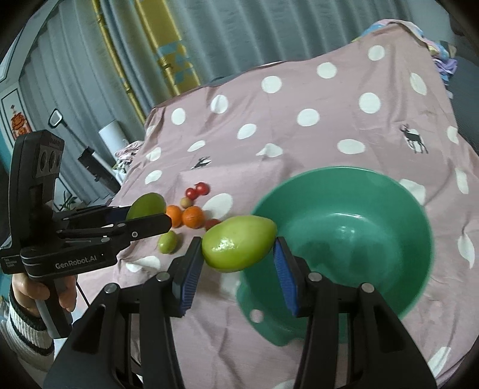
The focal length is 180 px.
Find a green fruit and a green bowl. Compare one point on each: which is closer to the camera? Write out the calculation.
Green fruit: at (238, 242), depth ≈ 10.2 cm
Green bowl: at (358, 229), depth ≈ 21.2 cm
Comparison: 10.2 < 21.2
Closer: green fruit
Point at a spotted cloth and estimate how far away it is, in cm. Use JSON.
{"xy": [278, 122], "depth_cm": 52.4}
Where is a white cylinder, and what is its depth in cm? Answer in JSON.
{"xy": [112, 134], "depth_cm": 100.6}
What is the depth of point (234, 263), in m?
0.101
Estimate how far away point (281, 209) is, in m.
0.234
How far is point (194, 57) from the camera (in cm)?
82.7
